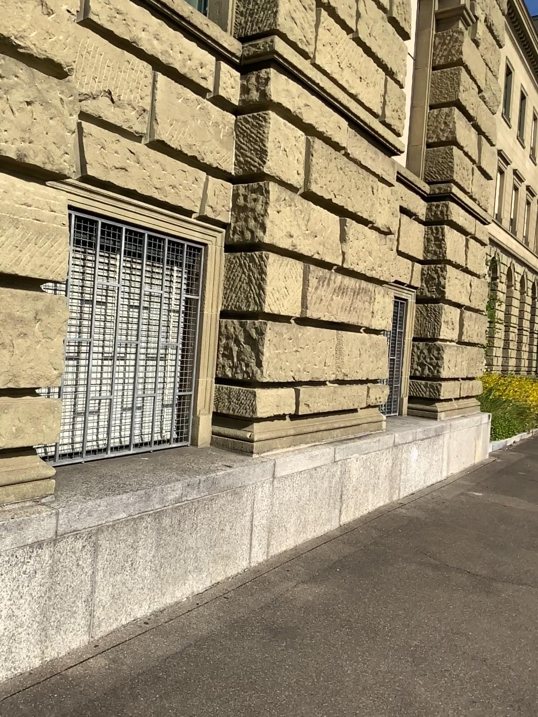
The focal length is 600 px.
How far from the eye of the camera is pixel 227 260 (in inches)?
175

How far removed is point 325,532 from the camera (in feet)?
16.0

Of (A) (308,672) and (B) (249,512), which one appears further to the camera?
(B) (249,512)

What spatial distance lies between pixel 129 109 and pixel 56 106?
2.84 ft

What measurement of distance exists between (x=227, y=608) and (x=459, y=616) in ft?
4.69

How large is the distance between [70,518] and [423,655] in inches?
77.2

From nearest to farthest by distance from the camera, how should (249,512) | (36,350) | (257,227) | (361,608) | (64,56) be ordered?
(36,350), (64,56), (361,608), (249,512), (257,227)

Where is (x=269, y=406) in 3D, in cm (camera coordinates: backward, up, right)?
(-456, -42, 1)

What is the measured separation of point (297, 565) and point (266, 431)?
3.26ft

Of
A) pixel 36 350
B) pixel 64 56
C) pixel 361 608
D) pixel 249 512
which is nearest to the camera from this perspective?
pixel 36 350

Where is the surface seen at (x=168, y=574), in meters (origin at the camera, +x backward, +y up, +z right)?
(-3.46, -1.29, -0.58)

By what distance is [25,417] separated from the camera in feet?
9.04

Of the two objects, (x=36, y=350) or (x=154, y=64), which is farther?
(x=154, y=64)

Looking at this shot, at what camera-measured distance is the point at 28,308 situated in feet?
8.91

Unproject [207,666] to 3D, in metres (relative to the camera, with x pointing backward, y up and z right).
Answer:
(-2.86, -1.51, -0.29)

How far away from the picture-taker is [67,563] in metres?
2.86

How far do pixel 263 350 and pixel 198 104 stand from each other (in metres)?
1.81

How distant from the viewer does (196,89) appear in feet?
13.5

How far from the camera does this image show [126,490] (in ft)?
10.5

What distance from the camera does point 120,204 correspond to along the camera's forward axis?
369 cm

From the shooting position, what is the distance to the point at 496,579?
4.29m

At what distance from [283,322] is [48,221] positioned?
2.19 meters

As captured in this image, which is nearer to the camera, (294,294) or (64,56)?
(64,56)
